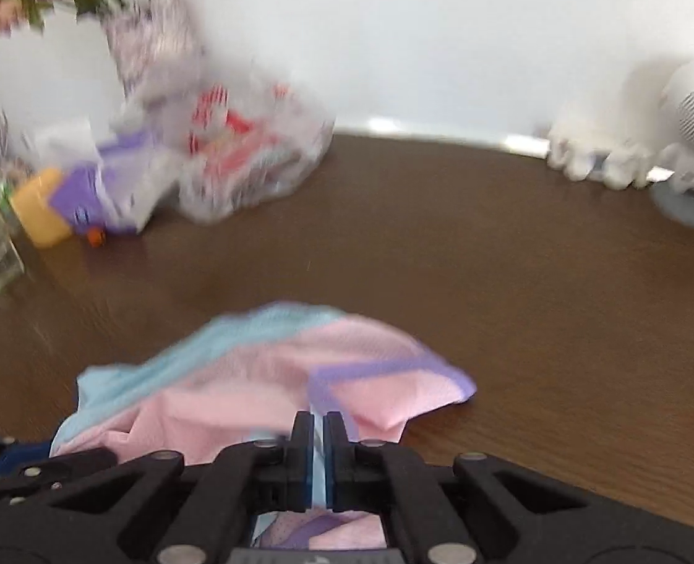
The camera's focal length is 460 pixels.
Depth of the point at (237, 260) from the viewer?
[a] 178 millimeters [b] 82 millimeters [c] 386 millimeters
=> c
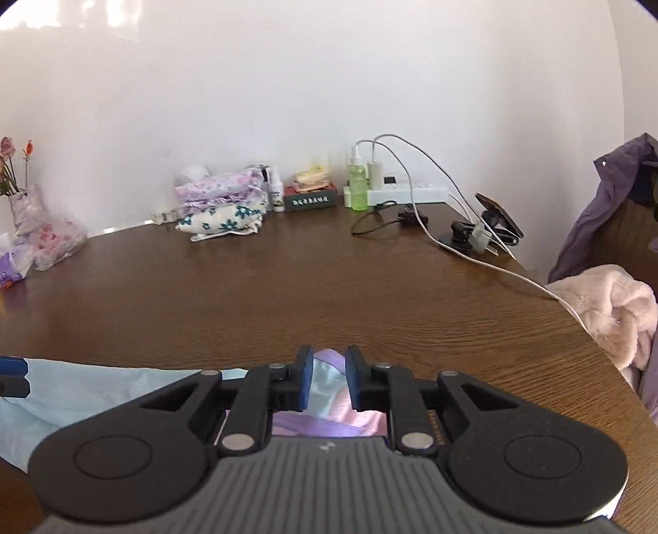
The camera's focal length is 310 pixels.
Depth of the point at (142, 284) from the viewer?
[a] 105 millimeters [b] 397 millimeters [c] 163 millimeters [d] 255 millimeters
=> b
